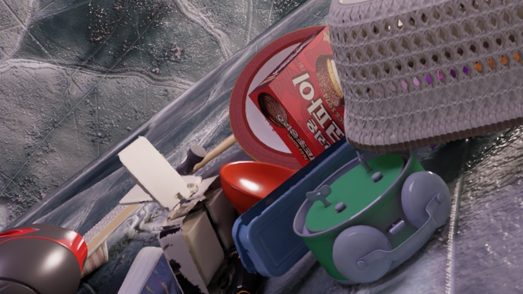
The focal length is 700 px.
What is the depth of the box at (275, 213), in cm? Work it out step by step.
Opposite edges: (236, 248), (356, 153)
Physical size ≈ 15.1 cm
Size in the image = √((356 - 236)² + (248 - 153)²) = 153 px
Depth = focal length × physical size / size in the image = 700 × 15.1 / 153 = 69.1 cm
